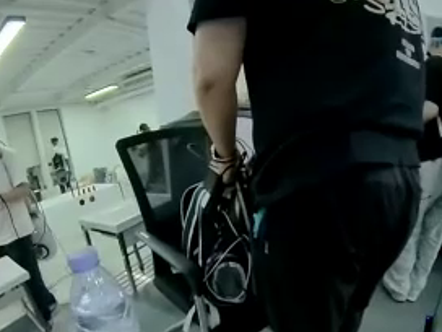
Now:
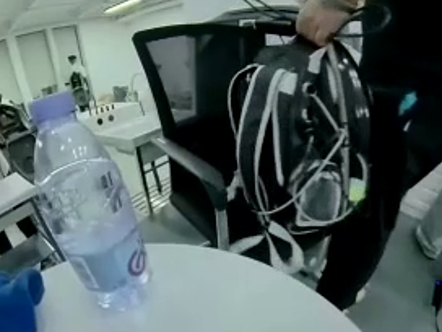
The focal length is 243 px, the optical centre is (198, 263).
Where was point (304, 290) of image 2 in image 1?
out of view
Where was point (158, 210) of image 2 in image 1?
[141, 289]
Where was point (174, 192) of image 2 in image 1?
[157, 276]
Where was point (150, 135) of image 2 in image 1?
[132, 224]
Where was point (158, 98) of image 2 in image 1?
[139, 196]
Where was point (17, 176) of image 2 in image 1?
[8, 260]
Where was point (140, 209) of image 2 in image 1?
[124, 287]
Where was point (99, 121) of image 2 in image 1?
[81, 202]
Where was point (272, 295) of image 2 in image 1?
out of view
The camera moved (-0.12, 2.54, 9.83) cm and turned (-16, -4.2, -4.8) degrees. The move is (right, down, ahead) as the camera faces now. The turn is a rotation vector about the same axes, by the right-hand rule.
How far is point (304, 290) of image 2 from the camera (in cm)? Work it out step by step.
Same point in image 1: out of view, so can't triangulate
Depth ≈ 24.2 cm
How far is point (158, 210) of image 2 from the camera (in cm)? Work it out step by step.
Same point in image 1: (141, 289)
Lens distortion: small
With the camera's turn undone = (141, 289) rotated by (16, 4.2, 4.8) degrees = (160, 217)
Shift in y = 217 − 210 = 7 px, too small to triangulate
Depth ≈ 160.7 cm
